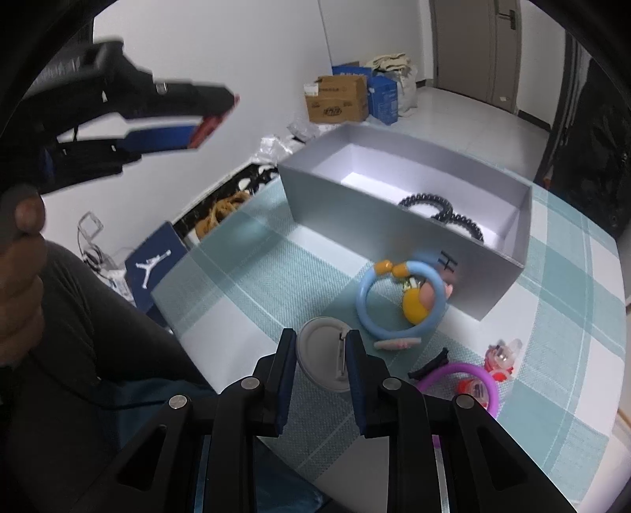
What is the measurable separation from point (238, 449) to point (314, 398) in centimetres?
9.4

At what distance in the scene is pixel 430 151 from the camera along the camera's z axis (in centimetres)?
17.3

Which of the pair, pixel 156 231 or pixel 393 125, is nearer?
pixel 156 231

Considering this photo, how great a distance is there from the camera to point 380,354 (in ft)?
0.469

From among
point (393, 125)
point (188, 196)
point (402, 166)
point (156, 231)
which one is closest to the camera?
point (402, 166)

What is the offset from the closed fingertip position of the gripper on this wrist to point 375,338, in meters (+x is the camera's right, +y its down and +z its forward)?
(0.033, 0.005, 0.020)

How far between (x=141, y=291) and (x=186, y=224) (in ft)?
1.232

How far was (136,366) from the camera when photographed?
9.30 inches

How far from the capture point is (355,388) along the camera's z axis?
0.263ft

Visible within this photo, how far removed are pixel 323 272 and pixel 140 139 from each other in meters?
0.160

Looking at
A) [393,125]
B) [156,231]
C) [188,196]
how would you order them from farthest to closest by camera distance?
[393,125], [188,196], [156,231]

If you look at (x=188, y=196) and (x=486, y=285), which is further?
(x=188, y=196)

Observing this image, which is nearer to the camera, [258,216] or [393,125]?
[258,216]

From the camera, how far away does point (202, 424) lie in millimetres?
59

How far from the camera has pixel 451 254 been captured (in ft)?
0.401

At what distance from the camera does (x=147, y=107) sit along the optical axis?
0.209 feet

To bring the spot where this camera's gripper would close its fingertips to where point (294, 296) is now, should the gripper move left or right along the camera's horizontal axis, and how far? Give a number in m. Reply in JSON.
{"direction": "left", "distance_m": 0.021}

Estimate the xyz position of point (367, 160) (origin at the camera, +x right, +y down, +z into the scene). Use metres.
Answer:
(0.046, -0.115, 0.227)

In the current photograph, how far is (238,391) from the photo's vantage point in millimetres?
69

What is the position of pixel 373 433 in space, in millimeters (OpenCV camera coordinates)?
(15, 49, 61)

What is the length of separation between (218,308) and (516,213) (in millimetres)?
256

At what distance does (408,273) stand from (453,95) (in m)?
2.427

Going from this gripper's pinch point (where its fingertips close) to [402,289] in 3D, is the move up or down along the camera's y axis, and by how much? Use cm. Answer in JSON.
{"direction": "up", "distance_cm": 2.5}

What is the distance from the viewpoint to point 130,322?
246 mm

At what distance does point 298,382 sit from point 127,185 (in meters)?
0.945

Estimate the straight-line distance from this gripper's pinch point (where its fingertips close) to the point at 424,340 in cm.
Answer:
6.6

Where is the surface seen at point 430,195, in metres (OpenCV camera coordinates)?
(0.100, -0.073, 0.202)
